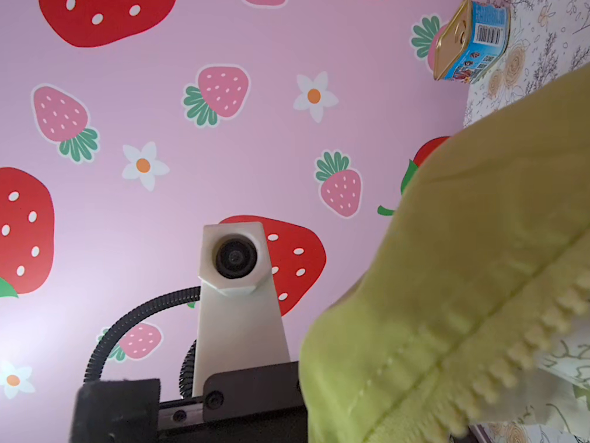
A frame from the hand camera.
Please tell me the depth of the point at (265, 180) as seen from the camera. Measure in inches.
24.1 inches
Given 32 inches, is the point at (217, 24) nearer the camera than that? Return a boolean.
true
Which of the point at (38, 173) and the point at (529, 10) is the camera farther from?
the point at (38, 173)
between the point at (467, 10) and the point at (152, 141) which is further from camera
the point at (152, 141)
